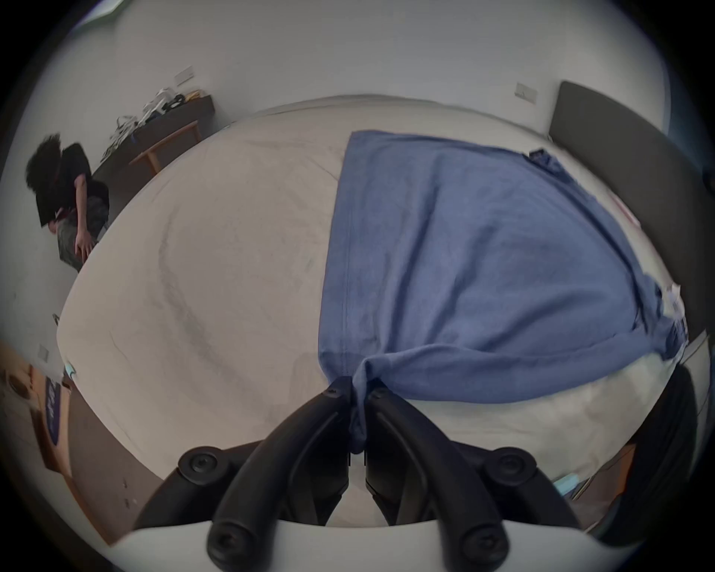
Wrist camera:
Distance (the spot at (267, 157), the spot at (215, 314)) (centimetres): 35
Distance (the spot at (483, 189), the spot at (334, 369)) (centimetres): 30
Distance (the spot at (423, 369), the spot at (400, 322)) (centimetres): 4
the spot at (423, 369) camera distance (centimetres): 11
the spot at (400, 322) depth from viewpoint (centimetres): 14
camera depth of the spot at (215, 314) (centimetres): 16
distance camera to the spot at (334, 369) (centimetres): 13
